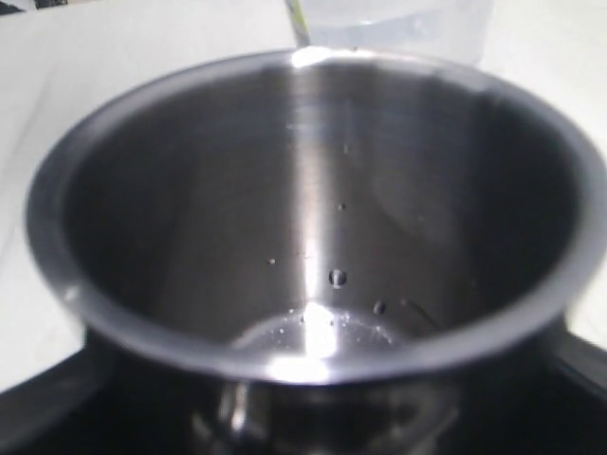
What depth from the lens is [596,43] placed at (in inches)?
11.27

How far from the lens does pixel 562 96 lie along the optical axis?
24.3 centimetres

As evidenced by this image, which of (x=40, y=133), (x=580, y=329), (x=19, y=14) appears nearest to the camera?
(x=580, y=329)

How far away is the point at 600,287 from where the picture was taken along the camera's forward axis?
153mm

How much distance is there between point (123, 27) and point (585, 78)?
351 millimetres

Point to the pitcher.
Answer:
(398, 24)

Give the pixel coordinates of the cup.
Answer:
[303,180]

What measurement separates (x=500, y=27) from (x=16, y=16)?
446 millimetres

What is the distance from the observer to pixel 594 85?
249 millimetres

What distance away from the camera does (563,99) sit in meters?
0.240

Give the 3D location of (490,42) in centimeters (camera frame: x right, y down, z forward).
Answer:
(12.1, -10.7, 30.2)

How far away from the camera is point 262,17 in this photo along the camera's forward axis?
1.262 ft

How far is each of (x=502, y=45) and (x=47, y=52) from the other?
0.339 metres

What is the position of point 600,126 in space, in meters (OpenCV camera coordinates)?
(0.138, -0.038, 0.219)

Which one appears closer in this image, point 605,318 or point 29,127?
point 605,318

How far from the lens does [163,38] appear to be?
37.6 cm

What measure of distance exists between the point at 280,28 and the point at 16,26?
10.42 inches

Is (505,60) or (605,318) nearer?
(605,318)

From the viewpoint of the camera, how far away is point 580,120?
0.733ft
